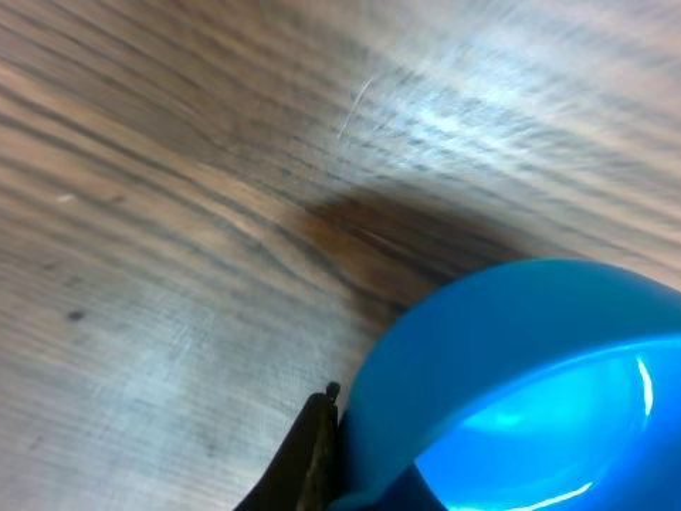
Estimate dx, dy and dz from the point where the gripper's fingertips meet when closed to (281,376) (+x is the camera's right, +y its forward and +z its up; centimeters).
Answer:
(-1.8, 3.6, 0.0)

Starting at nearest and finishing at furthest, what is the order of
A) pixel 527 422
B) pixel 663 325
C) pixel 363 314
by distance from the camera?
pixel 663 325 → pixel 527 422 → pixel 363 314

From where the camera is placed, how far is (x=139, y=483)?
5.53 inches

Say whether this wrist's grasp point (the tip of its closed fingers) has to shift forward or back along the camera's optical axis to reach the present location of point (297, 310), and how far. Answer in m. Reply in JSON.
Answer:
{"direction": "forward", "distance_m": 0.029}

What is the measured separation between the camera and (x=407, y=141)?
0.111 meters

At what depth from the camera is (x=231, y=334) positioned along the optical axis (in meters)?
0.126

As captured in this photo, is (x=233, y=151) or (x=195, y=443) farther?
(x=195, y=443)

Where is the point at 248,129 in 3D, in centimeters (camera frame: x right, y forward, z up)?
(-2.1, 10.9, 2.9)

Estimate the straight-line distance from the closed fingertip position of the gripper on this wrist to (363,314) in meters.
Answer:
0.036

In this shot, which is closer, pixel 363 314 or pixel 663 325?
pixel 663 325

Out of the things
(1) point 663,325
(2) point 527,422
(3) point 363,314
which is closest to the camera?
(1) point 663,325

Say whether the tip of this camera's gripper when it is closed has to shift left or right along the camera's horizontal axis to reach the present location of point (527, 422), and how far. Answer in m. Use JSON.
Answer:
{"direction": "right", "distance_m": 0.041}

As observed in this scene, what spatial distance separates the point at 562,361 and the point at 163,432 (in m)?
0.115

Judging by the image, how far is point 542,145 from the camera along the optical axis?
11.3cm

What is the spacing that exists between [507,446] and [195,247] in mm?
89

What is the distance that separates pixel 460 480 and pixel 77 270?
0.353 ft

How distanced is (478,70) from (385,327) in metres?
0.069

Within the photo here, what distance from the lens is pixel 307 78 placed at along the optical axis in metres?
0.106

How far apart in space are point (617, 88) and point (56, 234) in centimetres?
14.2

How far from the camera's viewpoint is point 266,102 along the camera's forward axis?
107 mm

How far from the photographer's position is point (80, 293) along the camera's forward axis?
0.120 meters

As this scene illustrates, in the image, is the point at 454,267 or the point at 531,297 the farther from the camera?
the point at 454,267

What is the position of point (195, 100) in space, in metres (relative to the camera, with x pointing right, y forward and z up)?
(-0.033, 0.106, 0.035)

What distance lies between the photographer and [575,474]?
107 mm

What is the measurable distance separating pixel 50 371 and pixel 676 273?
0.577ft

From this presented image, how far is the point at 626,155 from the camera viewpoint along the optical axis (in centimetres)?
11.5

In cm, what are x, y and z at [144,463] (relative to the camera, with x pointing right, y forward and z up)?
(-5.9, 13.8, -6.2)
